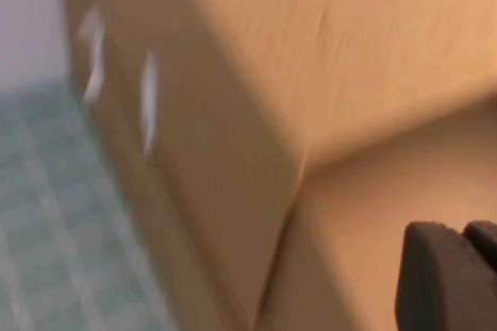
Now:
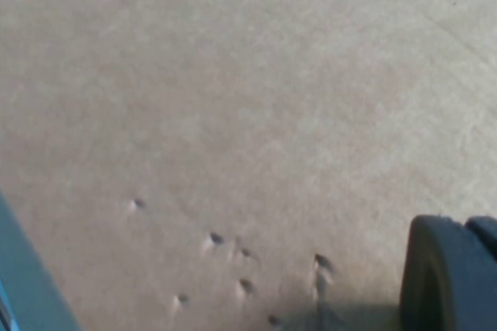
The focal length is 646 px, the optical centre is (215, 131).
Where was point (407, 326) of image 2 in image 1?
on the gripper
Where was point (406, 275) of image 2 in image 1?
on the gripper
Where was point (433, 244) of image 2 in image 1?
on the gripper
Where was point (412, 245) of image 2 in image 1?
on the gripper
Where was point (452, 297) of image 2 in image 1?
on the gripper
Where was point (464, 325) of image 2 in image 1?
on the gripper
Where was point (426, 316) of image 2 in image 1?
on the gripper
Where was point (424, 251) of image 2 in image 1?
on the gripper
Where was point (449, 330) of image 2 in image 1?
on the gripper
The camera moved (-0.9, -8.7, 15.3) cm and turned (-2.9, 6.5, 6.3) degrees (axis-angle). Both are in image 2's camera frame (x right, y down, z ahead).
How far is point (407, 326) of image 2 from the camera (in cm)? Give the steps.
Match in image 1: it moves with the camera, so can't triangulate
Depth ≈ 11.4 cm
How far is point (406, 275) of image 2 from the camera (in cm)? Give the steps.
Match in image 1: it moves with the camera, so can't triangulate
Depth ≈ 11.6 cm
